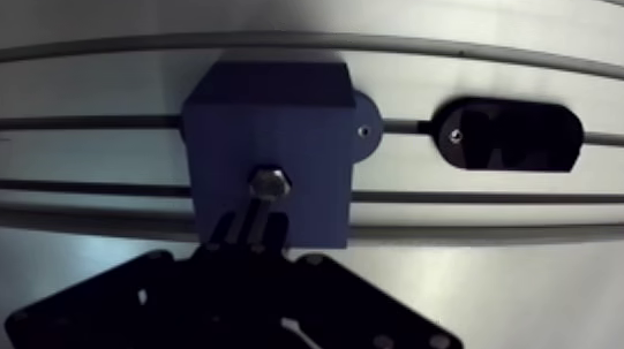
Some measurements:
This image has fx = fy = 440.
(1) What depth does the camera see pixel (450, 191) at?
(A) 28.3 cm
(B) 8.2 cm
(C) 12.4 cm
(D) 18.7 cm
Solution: (A)
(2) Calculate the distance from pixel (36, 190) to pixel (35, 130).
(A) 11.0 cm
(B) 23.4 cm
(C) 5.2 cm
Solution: (C)
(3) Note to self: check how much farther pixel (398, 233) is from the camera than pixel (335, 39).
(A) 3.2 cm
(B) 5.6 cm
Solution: (B)
